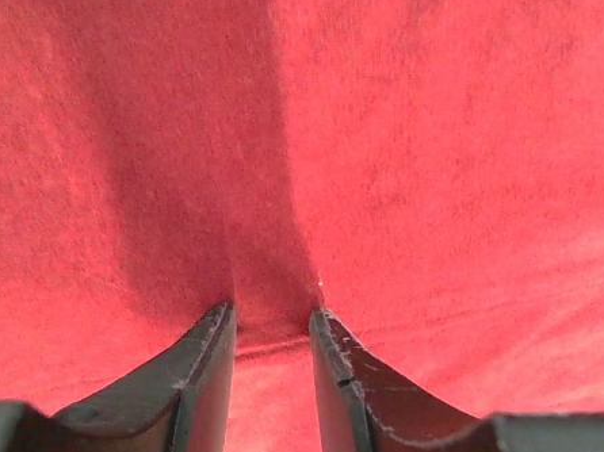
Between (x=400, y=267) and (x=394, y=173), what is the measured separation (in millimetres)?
30

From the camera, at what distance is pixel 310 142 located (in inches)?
4.95

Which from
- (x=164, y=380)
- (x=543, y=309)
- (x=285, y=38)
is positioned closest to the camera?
(x=164, y=380)

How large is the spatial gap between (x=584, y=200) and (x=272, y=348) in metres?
0.097

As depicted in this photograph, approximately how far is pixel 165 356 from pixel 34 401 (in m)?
0.084

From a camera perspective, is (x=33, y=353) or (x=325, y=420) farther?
(x=33, y=353)

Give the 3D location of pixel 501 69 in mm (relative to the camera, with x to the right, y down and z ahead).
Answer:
(45, -36, 123)

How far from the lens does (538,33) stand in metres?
0.120

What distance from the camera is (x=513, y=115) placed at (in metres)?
0.130

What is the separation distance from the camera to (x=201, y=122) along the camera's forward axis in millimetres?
119

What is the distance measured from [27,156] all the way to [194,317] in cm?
6.1

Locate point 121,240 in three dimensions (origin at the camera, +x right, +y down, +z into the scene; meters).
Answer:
(-0.046, 0.004, 0.131)

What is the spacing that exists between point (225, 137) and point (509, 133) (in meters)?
0.069

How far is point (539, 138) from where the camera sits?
0.441 ft

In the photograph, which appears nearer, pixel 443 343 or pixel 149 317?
pixel 149 317

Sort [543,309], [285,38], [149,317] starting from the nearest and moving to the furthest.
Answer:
[285,38] < [149,317] < [543,309]

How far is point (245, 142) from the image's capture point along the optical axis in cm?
12.3

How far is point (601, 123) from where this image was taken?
0.135m

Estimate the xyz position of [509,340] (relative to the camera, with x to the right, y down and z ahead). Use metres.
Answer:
(0.068, 0.037, 0.173)

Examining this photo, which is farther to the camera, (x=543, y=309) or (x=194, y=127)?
(x=543, y=309)

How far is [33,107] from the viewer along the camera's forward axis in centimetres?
11.1

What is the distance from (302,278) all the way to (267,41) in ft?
0.210

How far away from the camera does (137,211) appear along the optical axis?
0.128 metres
